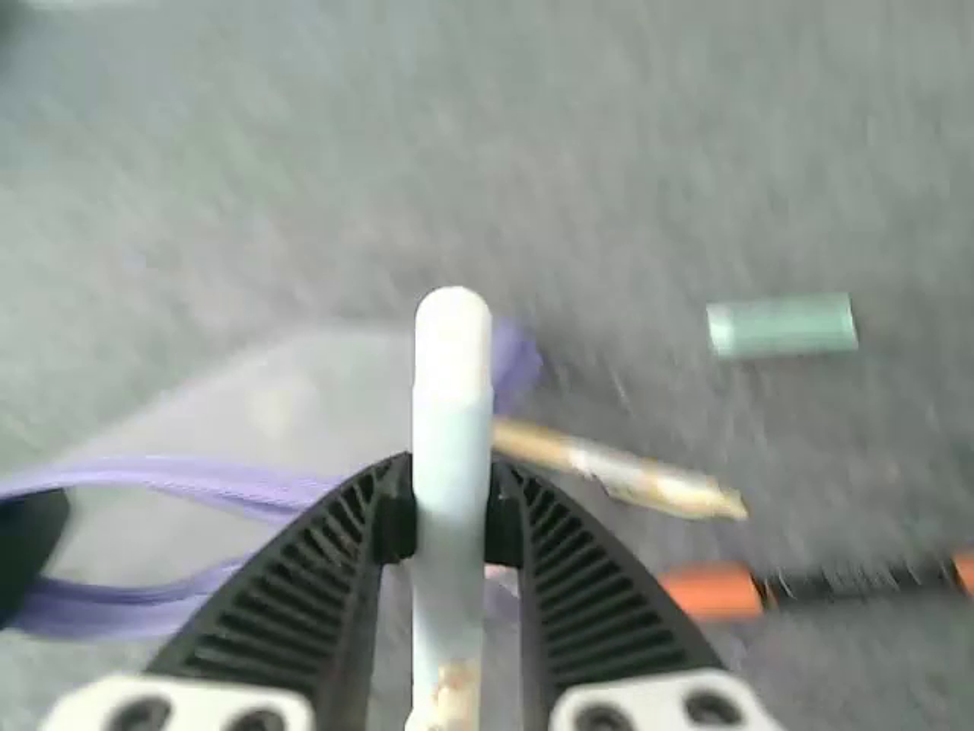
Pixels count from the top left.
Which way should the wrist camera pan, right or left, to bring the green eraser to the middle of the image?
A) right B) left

A

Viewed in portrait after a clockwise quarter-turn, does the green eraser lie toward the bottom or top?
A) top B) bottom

B

